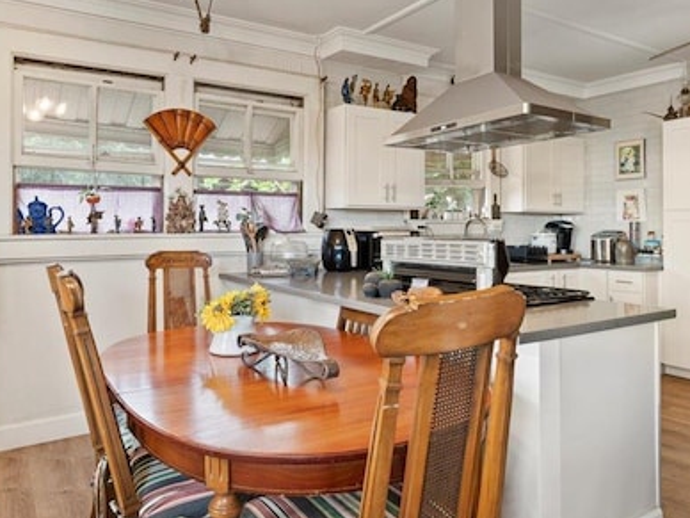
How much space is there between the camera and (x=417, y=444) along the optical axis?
0.91m

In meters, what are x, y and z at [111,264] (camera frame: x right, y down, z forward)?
(-1.43, 0.03, 3.45)

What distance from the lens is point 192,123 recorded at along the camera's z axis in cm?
345

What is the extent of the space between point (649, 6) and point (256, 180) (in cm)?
279

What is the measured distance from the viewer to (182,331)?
8.03 ft

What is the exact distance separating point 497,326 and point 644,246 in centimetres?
473

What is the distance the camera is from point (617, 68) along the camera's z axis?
4.79 metres

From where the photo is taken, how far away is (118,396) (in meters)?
1.52

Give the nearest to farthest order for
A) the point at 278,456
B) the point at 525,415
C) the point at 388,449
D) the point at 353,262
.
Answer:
the point at 388,449 → the point at 278,456 → the point at 525,415 → the point at 353,262

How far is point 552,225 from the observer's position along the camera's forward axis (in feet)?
18.1

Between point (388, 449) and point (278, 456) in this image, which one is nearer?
point (388, 449)

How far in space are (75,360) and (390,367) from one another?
0.95m

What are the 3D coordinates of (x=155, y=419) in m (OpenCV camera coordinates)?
(-0.44, 0.37, 1.32)

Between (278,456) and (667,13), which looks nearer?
(278,456)

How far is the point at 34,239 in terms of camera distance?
3171 mm

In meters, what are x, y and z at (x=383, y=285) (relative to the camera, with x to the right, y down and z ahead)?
(0.17, 0.11, 2.48)

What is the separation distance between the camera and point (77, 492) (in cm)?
267

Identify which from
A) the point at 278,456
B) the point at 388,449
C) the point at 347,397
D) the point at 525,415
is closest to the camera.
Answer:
the point at 388,449

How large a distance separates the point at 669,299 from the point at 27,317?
4.62 meters

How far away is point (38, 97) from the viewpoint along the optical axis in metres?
3.25

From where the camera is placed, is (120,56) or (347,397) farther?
(120,56)

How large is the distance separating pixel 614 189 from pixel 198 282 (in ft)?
12.9

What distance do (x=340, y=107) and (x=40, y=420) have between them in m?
2.76
